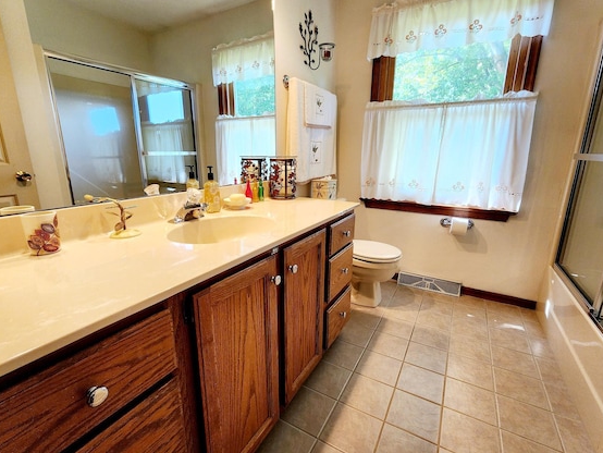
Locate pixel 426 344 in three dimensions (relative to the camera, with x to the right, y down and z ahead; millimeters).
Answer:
(750, 711, 1710)

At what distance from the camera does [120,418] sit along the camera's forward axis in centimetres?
56

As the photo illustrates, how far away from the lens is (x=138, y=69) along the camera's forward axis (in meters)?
1.07

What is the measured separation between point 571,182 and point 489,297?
961 millimetres

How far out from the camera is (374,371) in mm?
1496

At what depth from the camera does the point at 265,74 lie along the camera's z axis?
160cm

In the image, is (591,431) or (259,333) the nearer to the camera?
(259,333)

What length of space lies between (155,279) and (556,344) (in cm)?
209

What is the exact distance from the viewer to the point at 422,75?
2.06 meters

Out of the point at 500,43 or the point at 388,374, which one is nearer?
the point at 388,374

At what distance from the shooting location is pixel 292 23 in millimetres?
1725

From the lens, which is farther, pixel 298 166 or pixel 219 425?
pixel 298 166

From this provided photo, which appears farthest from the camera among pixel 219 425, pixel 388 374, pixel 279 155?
pixel 279 155

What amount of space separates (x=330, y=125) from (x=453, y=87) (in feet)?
2.89

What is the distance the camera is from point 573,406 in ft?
4.25

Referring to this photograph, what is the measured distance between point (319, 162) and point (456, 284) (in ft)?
4.85

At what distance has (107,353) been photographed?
0.52 meters

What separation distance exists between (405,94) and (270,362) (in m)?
2.07

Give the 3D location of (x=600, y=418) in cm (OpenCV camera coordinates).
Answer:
(116, 75, 111)

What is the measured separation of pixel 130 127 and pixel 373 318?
1.78m

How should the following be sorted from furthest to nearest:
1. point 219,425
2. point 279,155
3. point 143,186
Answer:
point 279,155
point 143,186
point 219,425

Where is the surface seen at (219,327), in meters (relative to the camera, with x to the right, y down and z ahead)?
(-0.22, 0.28, 0.78)

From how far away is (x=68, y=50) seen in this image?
883 mm
